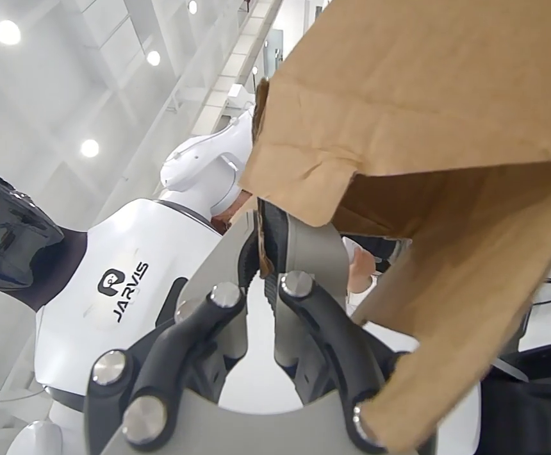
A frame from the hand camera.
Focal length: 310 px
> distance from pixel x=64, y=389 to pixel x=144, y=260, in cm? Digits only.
17.9
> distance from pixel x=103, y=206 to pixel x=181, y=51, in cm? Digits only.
296.6
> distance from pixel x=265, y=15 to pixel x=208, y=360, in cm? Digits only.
743.7
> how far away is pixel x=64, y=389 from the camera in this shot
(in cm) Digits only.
36.3
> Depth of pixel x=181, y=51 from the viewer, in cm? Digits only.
506.7
